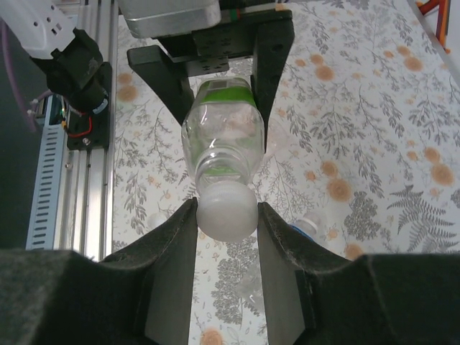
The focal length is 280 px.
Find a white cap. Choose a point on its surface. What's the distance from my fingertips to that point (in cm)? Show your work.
Where the fingertips would meet: at (228, 207), depth ≈ 14.9 cm
White cap: at (227, 215), depth ≈ 14.3 cm
Ahead = object depth − fingertip depth = 14.3 − 14.9 = -0.6 cm
Right of the fingertips ≈ 0.0 cm
Down from the fingertips ≈ 0.3 cm
Total distance = √(ahead² + right² + down²) = √((-0.6)² + 0.0² + 0.3²) = 0.7 cm
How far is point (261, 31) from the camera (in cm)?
16.7
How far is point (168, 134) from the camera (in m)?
0.52
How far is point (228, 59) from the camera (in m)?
0.23
